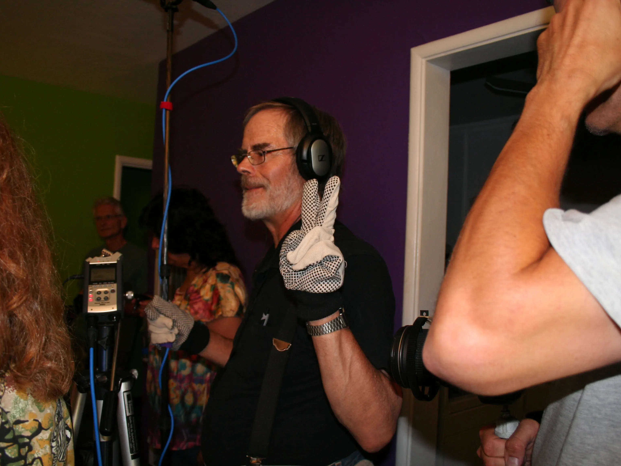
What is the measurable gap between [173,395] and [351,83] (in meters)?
1.68

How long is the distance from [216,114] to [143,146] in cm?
245

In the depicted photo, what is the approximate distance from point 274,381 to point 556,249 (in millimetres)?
865

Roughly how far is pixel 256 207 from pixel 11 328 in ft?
2.91

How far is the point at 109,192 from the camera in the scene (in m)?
4.84

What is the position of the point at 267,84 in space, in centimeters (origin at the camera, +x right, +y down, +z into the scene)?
(-25, -85, 260)

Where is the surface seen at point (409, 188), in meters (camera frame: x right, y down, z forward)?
(0.39, -0.17, 1.78)

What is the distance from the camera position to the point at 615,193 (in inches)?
102

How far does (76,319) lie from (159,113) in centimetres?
162

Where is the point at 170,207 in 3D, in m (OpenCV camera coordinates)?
(-0.72, -0.13, 2.34)

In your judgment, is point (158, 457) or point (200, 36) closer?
point (158, 457)

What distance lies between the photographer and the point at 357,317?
1099 mm

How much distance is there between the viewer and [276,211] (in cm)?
150

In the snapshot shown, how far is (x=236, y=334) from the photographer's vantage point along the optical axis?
1462 mm

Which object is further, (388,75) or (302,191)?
(388,75)

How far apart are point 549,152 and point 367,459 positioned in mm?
995

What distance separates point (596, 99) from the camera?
28.6 inches

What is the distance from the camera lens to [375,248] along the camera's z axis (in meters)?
1.76

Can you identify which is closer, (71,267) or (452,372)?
(452,372)

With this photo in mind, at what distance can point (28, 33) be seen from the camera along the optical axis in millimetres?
3383

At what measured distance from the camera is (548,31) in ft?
2.09

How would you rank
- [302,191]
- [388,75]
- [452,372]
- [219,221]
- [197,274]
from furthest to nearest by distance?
[219,221] → [197,274] → [388,75] → [302,191] → [452,372]

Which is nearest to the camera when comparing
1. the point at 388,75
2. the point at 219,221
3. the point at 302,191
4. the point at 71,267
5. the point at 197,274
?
the point at 302,191
